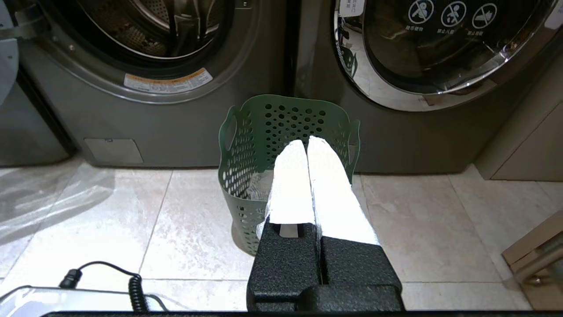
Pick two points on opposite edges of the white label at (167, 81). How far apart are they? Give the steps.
Real span ≈ 25.0 cm
Opposite edges: (124, 85), (212, 78)
Apparent span = √((212 − 124)² + (85 − 78)²) = 88 px
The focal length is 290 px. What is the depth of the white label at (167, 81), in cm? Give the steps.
Distance = focal length × real span / apparent span = 290 × 25.0 / 88 = 82.4 cm
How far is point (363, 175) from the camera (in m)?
1.079
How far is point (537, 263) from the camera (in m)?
0.743
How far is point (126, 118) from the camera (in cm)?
86.6
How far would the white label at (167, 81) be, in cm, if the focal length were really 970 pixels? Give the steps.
Distance = focal length × real span / apparent span = 970 × 25.0 / 88 = 275.6 cm
